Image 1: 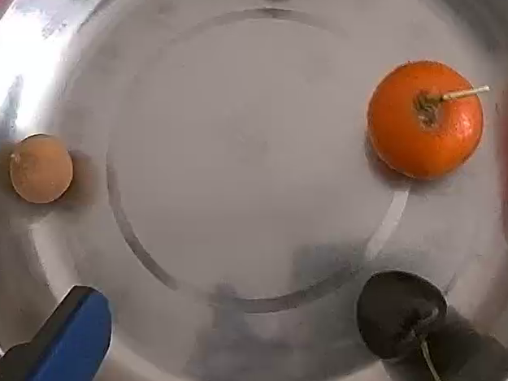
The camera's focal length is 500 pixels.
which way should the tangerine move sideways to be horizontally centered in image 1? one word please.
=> Left.
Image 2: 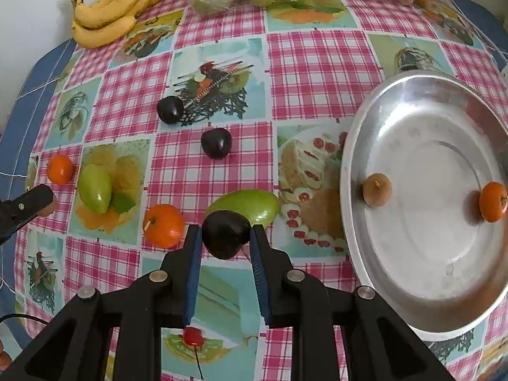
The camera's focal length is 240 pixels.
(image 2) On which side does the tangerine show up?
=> Left.
